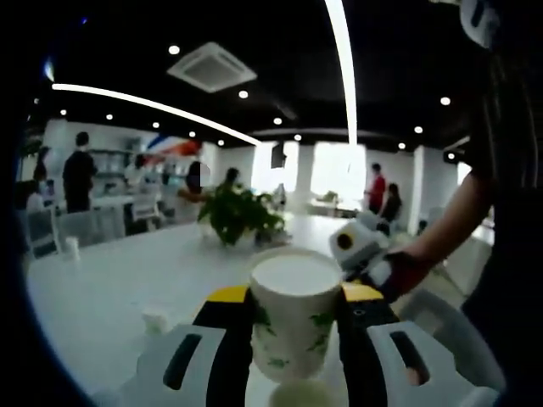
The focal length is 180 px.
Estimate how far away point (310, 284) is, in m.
0.087
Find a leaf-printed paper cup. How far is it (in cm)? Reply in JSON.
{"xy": [294, 284], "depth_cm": 8.7}
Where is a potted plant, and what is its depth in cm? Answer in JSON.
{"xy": [234, 211], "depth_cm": 70.1}
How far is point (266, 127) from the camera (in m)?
4.791
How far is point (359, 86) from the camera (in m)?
2.357
